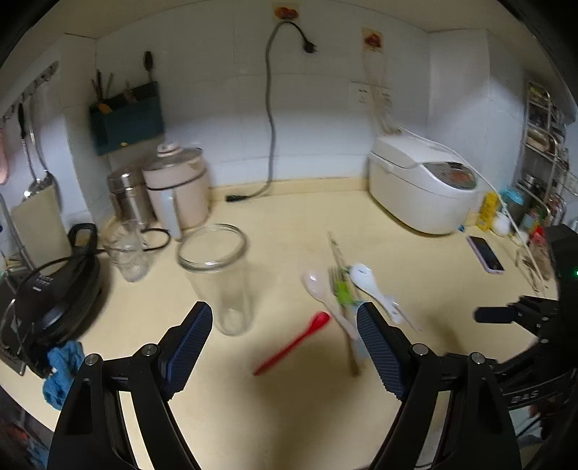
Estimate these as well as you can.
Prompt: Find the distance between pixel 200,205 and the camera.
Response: 52.7 centimetres

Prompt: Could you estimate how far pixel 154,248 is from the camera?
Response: 45.6 centimetres

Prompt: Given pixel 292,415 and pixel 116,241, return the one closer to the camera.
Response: Pixel 292,415

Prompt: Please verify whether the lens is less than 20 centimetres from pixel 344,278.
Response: No

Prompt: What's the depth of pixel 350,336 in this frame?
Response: 29.2 centimetres

